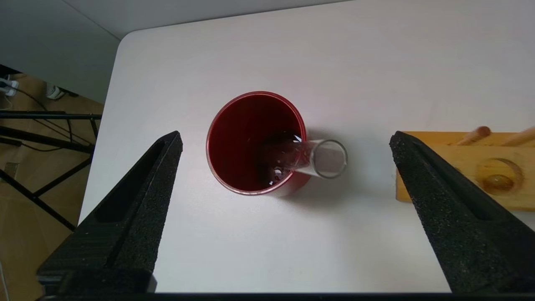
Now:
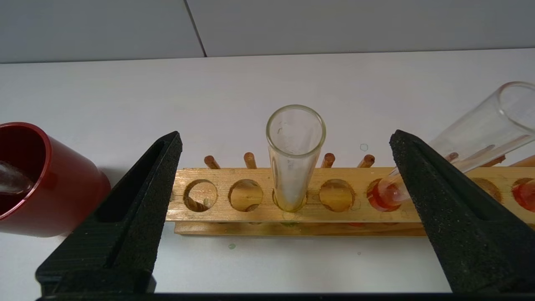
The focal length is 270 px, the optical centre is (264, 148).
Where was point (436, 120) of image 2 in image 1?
out of view
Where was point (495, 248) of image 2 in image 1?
on the gripper
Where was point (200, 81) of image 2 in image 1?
[393, 26]
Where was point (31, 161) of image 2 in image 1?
[251, 125]
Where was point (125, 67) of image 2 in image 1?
[299, 15]
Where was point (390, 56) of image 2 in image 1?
out of view
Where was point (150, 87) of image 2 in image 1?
[333, 37]
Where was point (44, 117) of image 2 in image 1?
[228, 76]
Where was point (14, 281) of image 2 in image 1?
[241, 227]
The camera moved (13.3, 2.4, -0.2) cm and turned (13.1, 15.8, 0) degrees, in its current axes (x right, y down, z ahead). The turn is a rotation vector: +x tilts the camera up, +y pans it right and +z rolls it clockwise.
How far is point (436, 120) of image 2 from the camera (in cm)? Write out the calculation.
Match in image 1: out of view, so can't triangulate
Estimated depth ≈ 29.4 cm
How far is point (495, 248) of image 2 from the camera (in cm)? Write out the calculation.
Match in image 1: it moves with the camera, so can't triangulate
Estimated depth ≈ 6.6 cm
